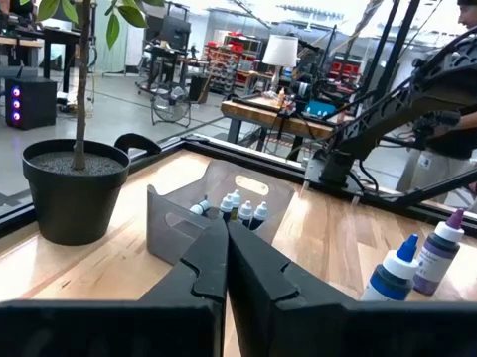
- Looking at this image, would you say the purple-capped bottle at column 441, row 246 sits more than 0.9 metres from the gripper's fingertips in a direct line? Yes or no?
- No.
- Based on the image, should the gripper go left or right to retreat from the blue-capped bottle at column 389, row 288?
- Left.
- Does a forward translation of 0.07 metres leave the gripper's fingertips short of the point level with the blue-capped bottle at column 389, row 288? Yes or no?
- Yes.
